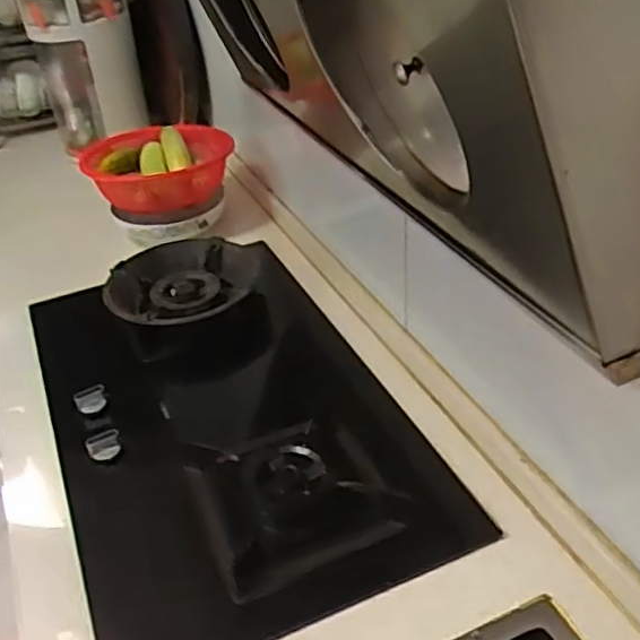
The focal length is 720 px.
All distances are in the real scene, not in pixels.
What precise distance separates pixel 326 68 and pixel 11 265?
153.9 cm

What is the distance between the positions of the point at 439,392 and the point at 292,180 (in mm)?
599

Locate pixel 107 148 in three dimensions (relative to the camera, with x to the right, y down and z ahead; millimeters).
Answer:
(-398, -321, 1338)

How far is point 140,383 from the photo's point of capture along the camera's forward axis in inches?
43.13

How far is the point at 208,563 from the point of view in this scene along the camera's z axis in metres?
0.783

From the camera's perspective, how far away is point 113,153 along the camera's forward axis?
1.325 metres

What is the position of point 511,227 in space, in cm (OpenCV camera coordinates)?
(20.4, -9.8, 76.7)

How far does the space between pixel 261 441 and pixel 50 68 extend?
3.827 feet

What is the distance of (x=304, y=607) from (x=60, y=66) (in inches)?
54.13

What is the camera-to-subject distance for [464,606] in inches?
28.78

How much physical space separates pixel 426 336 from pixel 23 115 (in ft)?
4.035

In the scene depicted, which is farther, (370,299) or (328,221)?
(328,221)

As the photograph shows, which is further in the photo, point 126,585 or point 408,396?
point 408,396

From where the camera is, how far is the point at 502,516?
2.674 feet

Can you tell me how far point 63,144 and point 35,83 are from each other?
0.510ft

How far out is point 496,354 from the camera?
1.002m

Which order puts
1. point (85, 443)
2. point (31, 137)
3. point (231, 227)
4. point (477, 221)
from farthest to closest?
point (31, 137) > point (231, 227) > point (85, 443) > point (477, 221)

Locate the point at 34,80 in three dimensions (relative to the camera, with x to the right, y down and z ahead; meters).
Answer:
(-0.674, -0.564, 1.682)

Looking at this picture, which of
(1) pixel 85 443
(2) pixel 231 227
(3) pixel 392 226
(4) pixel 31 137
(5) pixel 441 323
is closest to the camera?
(1) pixel 85 443

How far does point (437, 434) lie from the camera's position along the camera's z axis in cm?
92.7

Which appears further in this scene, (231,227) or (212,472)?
(231,227)

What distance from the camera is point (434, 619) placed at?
722mm

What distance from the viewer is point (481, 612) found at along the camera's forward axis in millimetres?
726
